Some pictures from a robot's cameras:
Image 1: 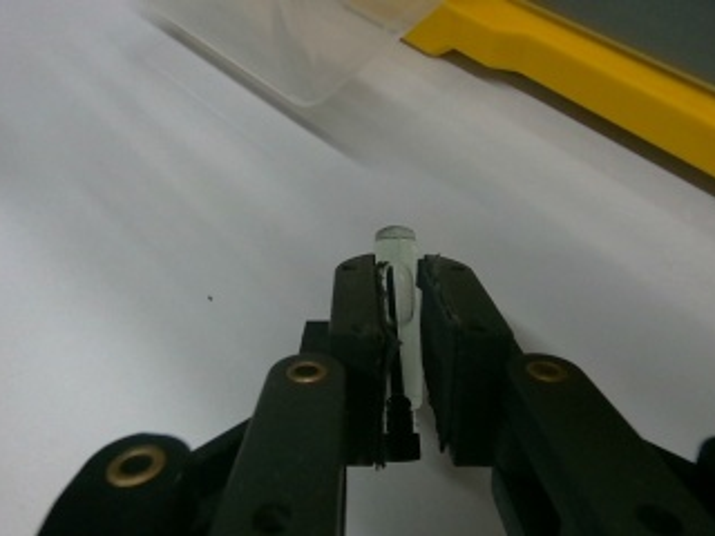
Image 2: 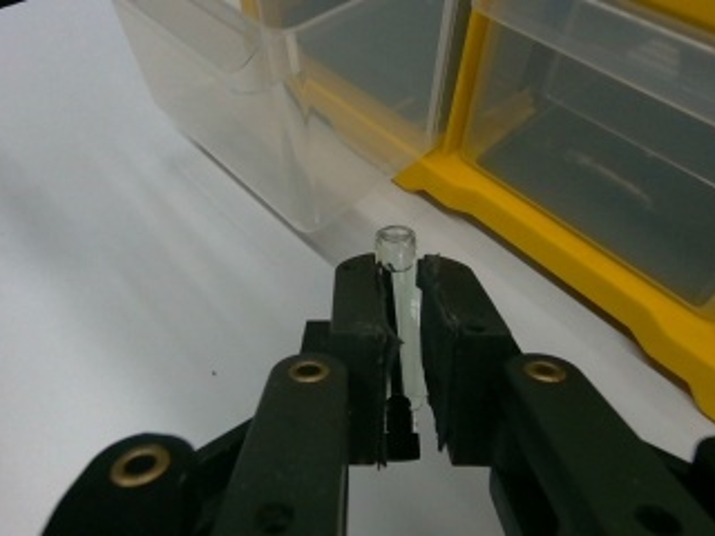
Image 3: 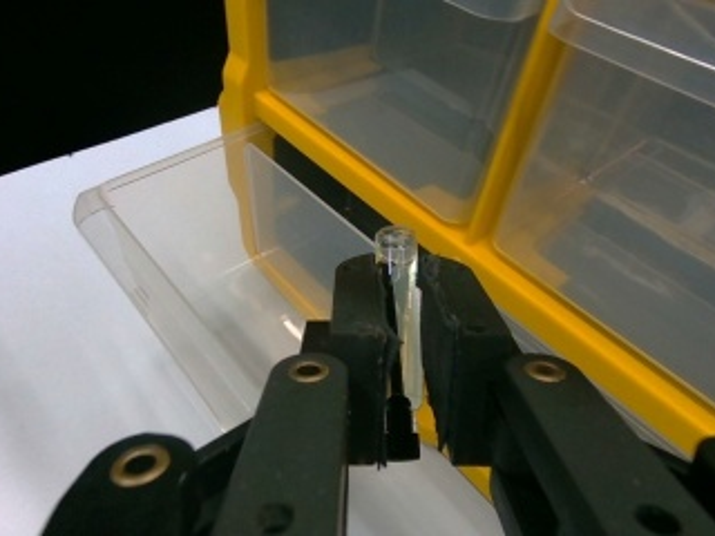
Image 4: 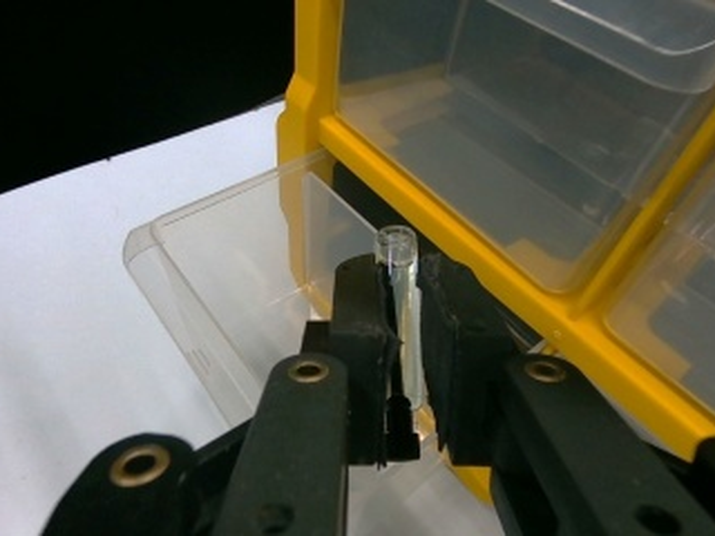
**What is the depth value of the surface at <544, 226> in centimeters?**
approx. 13.4 cm

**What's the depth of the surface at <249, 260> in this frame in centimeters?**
approx. 21.7 cm

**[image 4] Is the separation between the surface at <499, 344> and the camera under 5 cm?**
nope

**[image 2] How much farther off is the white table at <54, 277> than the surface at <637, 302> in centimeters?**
approx. 3.4 cm

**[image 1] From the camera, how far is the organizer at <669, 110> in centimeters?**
approx. 13.1 cm

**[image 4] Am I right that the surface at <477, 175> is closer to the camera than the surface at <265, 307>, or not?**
yep

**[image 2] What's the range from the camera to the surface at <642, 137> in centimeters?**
approx. 14.4 cm

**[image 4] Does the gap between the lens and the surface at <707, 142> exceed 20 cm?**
nope

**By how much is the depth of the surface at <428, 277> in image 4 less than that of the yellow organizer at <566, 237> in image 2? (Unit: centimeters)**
8.9 cm

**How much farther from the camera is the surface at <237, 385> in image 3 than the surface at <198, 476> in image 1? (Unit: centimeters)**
7.2 cm

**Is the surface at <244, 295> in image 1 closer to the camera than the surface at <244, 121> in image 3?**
yep

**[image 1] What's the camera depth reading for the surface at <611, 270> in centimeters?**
approx. 13.6 cm

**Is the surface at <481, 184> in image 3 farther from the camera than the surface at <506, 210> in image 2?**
nope

